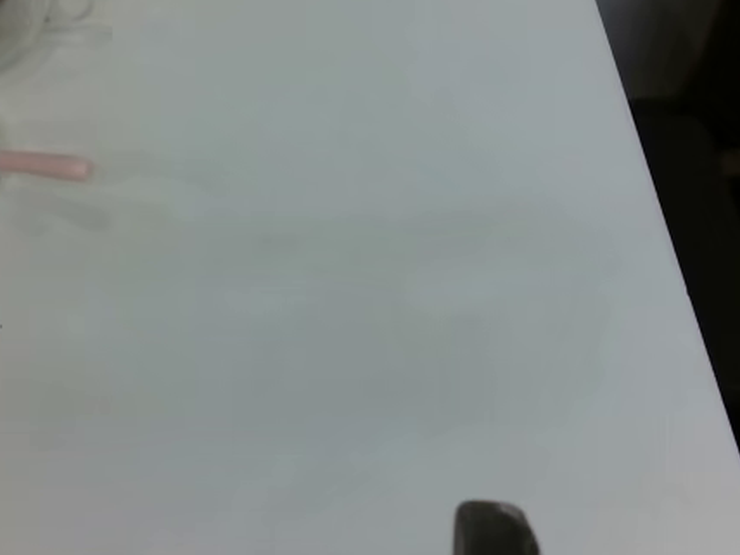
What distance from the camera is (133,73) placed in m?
0.58

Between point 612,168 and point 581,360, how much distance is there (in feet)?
0.39

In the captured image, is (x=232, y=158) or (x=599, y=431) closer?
(x=599, y=431)

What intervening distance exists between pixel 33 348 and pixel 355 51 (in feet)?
0.81

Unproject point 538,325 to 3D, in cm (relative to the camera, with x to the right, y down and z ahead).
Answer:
(8.2, 2.4, 52.4)

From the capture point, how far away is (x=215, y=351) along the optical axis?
0.50 m

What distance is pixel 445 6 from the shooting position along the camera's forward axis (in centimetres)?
62.2

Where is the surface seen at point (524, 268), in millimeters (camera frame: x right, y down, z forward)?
(78, -4, 540)

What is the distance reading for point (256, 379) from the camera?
49.5 centimetres

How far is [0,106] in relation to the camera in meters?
0.56

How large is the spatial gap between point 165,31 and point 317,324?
0.20 m

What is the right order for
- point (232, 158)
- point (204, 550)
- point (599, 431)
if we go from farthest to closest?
point (232, 158)
point (599, 431)
point (204, 550)

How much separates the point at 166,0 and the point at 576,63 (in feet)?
0.78

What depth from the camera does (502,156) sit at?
1.878 ft

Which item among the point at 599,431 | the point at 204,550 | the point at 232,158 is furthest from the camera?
the point at 232,158

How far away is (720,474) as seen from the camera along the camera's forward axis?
495mm

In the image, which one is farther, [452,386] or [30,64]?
[30,64]

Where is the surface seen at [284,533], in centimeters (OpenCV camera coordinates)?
(-3.8, 11.3, 46.0)

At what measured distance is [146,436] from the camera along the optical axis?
475 millimetres

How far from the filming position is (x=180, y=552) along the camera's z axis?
451 millimetres

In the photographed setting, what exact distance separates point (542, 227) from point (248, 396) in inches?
7.04

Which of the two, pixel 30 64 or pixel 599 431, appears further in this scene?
pixel 30 64

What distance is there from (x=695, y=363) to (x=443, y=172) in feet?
0.52
